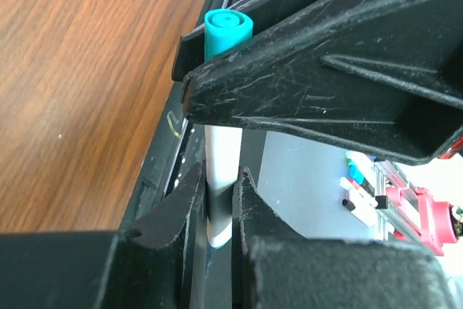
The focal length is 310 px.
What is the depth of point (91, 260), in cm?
4.0
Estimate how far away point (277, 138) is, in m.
0.429
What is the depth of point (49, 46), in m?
0.229
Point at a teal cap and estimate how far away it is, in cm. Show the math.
Position in the image: (229, 28)
Opposite edges: (205, 35), (252, 34)
Size in pixels = sqrt((252 - 205)^2 + (35 - 34)^2) = 47 px
Actual size: about 1.2 cm
Depth = focal length * actual size / size in pixels = 310 * 1.2 / 47 = 7.9 cm
